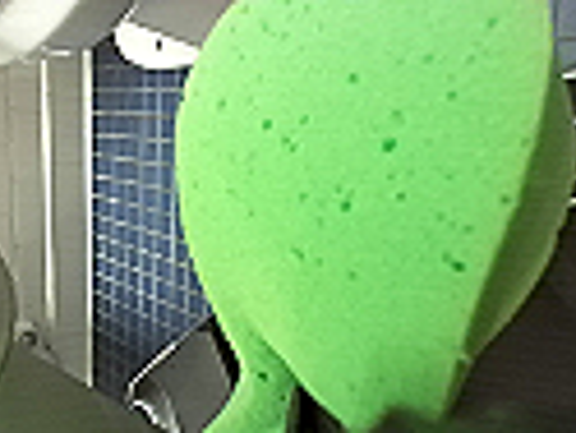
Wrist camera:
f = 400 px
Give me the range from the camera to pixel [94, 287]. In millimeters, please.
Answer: 1106
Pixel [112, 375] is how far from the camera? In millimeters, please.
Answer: 1098
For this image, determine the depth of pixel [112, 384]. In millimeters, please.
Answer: 1102
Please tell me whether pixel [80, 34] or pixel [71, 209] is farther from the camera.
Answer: pixel [71, 209]
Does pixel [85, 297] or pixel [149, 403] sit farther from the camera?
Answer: pixel [85, 297]
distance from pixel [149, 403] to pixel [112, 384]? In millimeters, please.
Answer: 704
